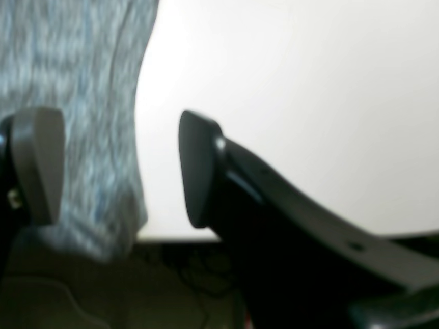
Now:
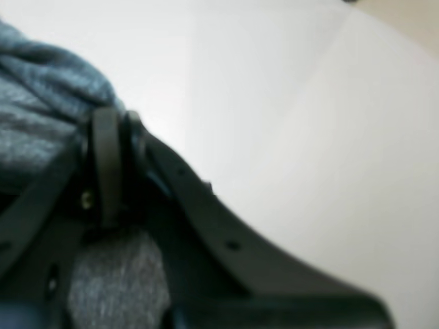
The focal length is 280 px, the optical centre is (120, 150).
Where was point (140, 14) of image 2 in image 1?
out of view
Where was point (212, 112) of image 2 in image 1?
out of view
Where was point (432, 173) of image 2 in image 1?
out of view
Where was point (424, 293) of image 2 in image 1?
[357, 9]
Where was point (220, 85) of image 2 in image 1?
out of view
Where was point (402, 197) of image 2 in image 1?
out of view
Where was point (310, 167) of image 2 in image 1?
out of view
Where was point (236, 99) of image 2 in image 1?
out of view
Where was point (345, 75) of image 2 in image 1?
out of view
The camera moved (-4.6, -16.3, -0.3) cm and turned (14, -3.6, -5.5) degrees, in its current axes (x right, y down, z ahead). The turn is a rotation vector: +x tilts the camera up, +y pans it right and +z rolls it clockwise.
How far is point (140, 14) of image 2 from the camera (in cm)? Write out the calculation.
In image 1: out of view, so can't triangulate
Estimated depth: about 23.6 cm
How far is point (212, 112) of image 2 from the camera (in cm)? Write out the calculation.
In image 1: out of view, so can't triangulate
Estimated depth: about 22.8 cm
